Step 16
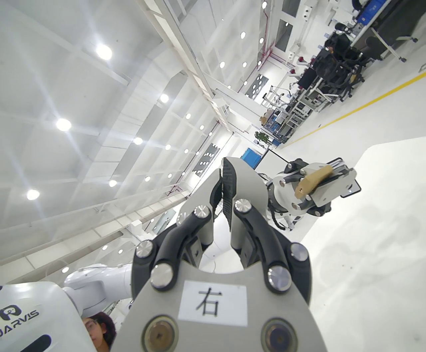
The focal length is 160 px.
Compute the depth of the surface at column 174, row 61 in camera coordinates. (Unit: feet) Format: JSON {"answer_ft": 10.9}
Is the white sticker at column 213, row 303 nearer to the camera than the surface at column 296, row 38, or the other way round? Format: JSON {"answer": "white sticker at column 213, row 303"}
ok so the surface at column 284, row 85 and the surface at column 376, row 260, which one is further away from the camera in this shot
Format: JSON {"answer": "surface at column 284, row 85"}
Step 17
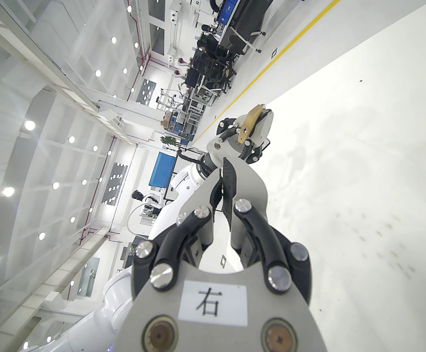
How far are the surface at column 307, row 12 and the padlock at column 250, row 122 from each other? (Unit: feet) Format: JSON {"answer_ft": 8.0}
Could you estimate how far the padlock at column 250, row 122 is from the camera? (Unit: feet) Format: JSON {"answer_ft": 0.7}
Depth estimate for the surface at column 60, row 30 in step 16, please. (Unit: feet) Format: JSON {"answer_ft": 5.7}
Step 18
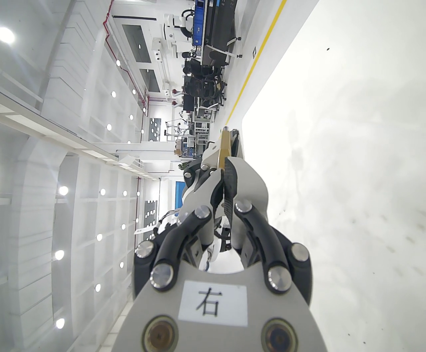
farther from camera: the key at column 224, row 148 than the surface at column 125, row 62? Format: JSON {"answer": false}
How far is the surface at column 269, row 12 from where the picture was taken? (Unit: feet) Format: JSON {"answer_ft": 5.7}
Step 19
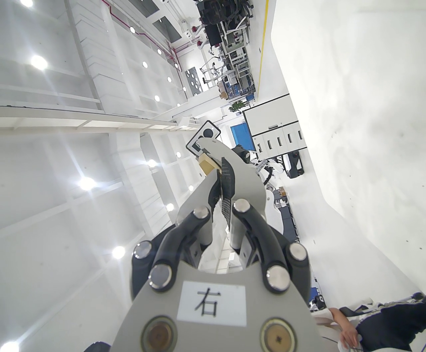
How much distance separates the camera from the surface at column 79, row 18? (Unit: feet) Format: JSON {"answer_ft": 9.3}
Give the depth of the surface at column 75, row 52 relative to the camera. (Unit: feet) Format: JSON {"answer_ft": 9.3}
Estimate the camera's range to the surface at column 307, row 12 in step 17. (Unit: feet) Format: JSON {"answer_ft": 5.5}
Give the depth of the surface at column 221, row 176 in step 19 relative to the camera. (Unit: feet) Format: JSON {"answer_ft": 0.4}
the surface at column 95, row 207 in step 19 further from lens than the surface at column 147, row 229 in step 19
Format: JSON {"answer": false}
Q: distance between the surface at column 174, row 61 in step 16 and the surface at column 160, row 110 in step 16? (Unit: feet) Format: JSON {"answer_ft": 3.7}
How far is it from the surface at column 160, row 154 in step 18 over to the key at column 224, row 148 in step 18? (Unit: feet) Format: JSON {"answer_ft": 16.7}
